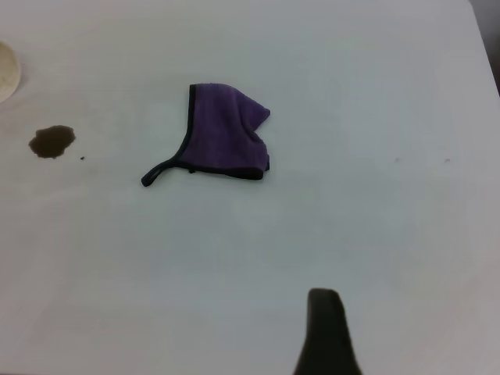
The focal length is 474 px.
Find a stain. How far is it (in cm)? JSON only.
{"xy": [53, 142], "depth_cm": 58.4}
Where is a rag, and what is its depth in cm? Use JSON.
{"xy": [227, 138], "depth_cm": 57.9}
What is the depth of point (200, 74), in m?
0.644
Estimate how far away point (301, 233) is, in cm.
52.0
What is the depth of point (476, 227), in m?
0.523
